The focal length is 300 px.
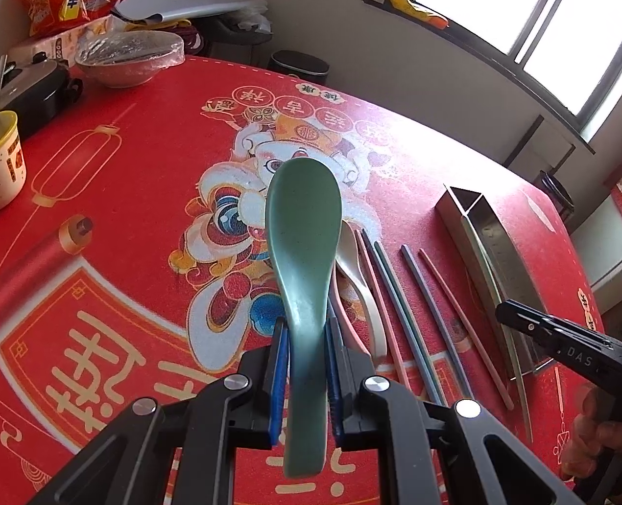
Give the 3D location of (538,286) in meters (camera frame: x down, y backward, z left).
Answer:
(0.058, -0.398, -0.381)

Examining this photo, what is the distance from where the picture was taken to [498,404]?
0.25m

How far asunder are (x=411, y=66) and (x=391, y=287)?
118.4 cm

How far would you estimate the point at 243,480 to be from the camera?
0.16 metres

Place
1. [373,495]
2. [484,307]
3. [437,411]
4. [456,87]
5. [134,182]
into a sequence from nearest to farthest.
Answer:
[437,411]
[373,495]
[134,182]
[484,307]
[456,87]

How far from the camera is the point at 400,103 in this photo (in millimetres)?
1211

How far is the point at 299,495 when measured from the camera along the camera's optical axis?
16.6 centimetres

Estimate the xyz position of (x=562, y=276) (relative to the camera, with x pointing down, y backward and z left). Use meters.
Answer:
(0.051, -0.450, -0.507)

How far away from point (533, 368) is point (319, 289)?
11.49 inches

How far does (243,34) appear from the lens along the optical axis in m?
0.80

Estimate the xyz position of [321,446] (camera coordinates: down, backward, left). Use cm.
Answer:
(7.3, -9.7, -0.4)

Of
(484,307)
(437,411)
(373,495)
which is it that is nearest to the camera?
(437,411)

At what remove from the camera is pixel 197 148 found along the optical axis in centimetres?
34.1

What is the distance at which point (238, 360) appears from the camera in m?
0.22

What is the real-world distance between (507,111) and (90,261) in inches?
64.15

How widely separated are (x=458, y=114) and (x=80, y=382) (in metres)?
1.55

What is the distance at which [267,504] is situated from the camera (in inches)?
6.17

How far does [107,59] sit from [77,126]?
0.383 ft

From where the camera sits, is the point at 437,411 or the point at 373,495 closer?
the point at 437,411

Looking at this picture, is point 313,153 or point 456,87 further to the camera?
point 456,87

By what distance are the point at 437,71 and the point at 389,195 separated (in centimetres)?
106.7

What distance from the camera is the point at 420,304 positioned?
302 mm

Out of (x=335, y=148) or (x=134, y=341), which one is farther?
(x=335, y=148)
